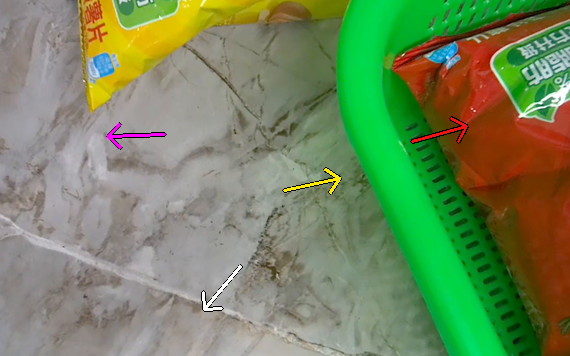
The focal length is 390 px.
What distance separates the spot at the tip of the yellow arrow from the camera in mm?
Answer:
Maybe 247 mm.
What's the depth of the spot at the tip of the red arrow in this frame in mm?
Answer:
Depth: 198 mm.
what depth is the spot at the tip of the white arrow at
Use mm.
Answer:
Somewhere near 223 mm.
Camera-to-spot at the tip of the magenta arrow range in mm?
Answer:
Approximately 246 mm.
